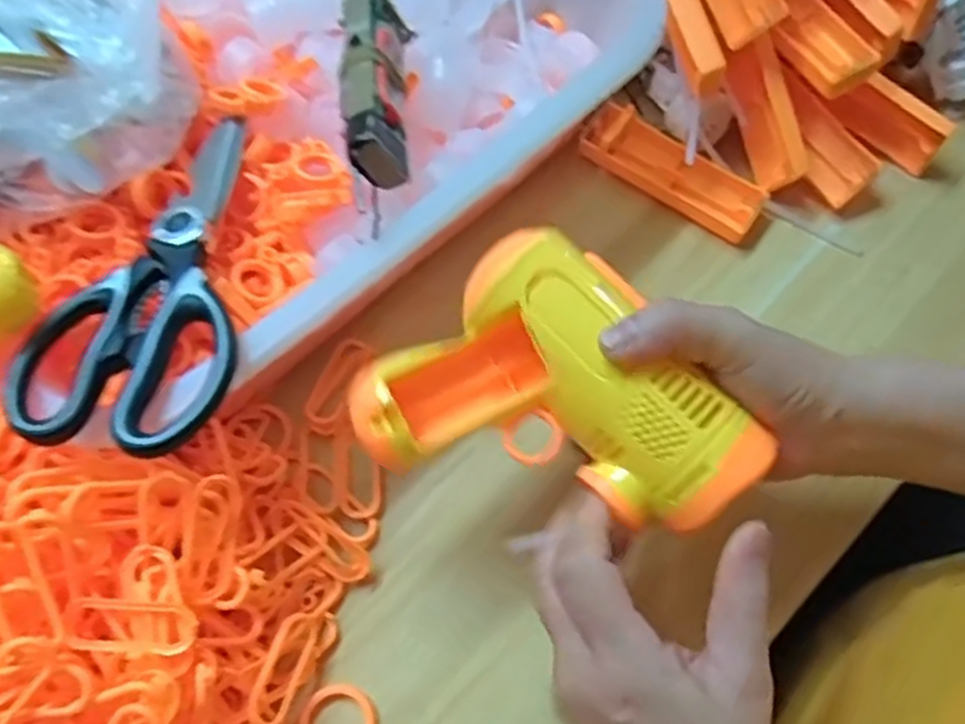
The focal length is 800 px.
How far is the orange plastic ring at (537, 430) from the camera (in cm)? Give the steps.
Edges: (513, 459), (557, 423)
True size ≈ 2.4 cm
Size in the image = √((557 - 513)² + (459 - 423)²) = 57 px
Distance from the camera = focal length × true size / size in the image = 800 × 2.4 / 57 = 33.7 cm
